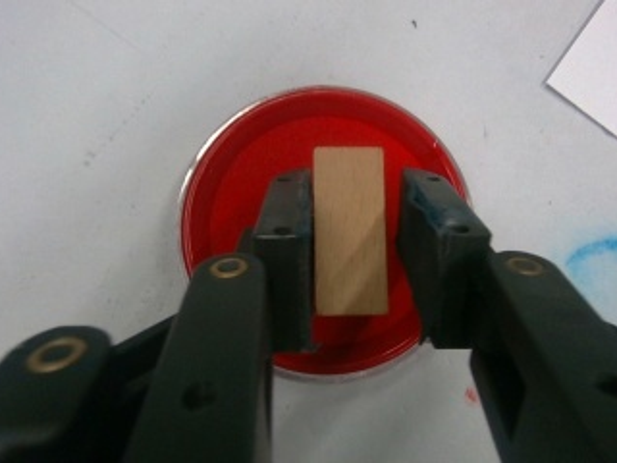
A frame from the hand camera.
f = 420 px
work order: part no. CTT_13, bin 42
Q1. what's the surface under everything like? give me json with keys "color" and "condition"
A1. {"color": "white", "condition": "a bit marked and stained"}

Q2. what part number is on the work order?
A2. the part number is CTT_13.

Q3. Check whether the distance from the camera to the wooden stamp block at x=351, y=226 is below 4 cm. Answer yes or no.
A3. No.

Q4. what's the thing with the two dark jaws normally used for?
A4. it's a gripper, used for grabbing and holding objects.

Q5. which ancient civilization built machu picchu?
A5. the inca

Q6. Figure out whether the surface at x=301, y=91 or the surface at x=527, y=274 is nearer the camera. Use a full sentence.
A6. In this photo, of the surface at x=527, y=274 and the surface at x=301, y=91, the one closer to the camera is the surface at x=527, y=274.

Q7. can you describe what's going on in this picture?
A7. a dark two-jawed gripper is positioned around a light wooden block, with one jaw on each side. the block is over a round, shiny red dish or lid on a whitish surface. there's a blue mark on the right and the corner of something white at the top right.

